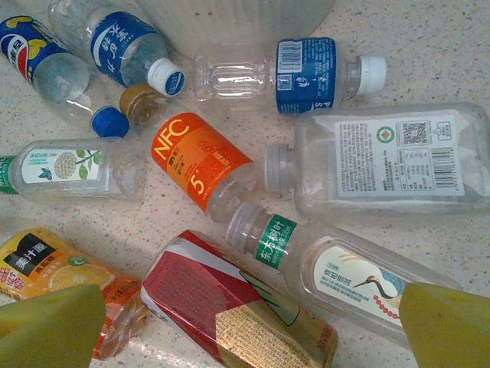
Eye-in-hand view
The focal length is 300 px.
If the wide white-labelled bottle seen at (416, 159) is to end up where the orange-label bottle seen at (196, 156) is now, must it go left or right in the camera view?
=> left
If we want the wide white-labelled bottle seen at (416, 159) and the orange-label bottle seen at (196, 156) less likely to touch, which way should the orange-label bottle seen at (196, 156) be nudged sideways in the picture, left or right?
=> left
